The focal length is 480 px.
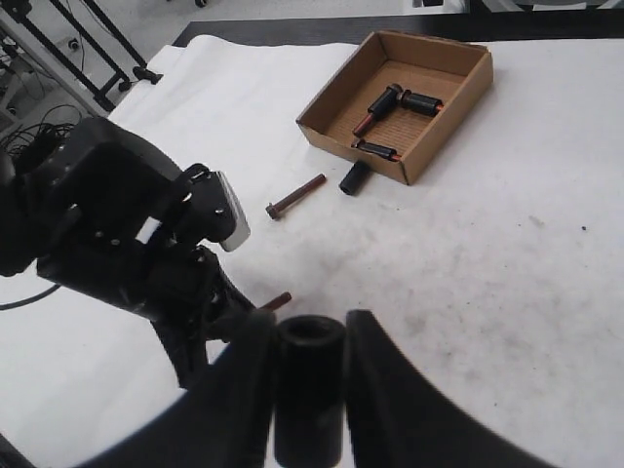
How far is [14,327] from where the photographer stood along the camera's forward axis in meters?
0.59

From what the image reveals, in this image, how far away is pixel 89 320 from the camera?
54.7 centimetres

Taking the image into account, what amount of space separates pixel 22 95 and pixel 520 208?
299.2cm

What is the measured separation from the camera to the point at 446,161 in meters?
0.48

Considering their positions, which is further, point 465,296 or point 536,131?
point 536,131

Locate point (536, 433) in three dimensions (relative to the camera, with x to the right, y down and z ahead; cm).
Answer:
(14.9, 14.8, 32.1)

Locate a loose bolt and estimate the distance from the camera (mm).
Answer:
[296,196], 521 mm

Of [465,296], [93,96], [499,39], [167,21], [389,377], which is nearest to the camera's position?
[389,377]

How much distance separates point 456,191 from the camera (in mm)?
452

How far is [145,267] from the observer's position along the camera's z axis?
316mm

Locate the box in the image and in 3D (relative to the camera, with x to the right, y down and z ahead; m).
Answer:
(450, 122), at (0.136, -0.091, 0.478)

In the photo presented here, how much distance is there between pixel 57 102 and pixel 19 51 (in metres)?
0.46

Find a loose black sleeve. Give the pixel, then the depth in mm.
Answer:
(356, 177), 493 mm

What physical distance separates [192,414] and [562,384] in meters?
0.33

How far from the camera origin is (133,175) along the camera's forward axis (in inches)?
11.58

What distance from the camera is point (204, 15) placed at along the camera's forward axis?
2499 millimetres

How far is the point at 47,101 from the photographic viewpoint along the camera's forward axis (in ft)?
8.27

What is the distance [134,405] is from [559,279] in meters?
0.40

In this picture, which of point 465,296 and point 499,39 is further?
point 499,39

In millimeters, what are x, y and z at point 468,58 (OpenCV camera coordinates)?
(164, -165, 513)
